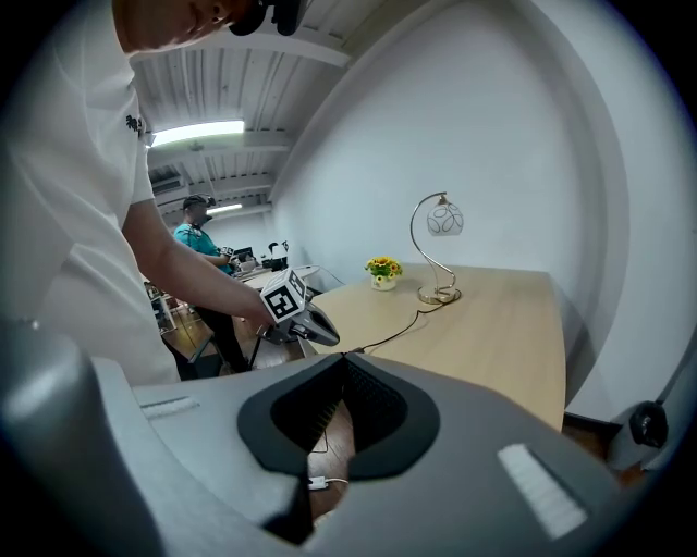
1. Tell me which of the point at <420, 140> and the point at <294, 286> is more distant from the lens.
the point at <420, 140>
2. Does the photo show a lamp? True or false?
true
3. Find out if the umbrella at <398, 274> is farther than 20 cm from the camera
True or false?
umbrella not found
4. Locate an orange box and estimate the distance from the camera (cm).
can't see any orange box
